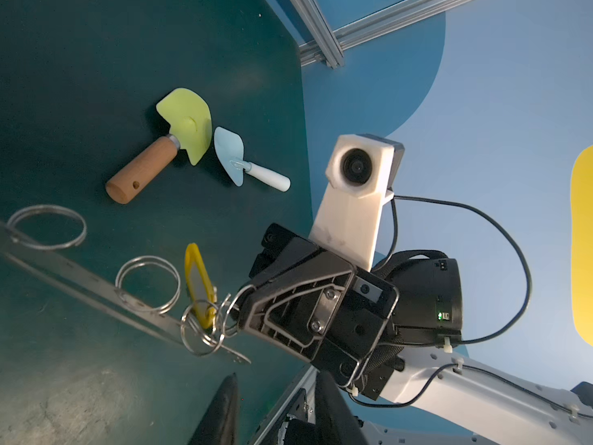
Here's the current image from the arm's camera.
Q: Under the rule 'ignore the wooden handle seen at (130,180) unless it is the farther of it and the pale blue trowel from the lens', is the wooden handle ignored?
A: Yes.
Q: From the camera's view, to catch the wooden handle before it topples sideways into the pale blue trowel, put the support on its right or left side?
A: Right.
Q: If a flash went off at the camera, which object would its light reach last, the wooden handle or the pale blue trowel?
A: The pale blue trowel.
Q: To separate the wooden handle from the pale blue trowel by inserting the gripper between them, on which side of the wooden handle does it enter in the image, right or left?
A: Right.
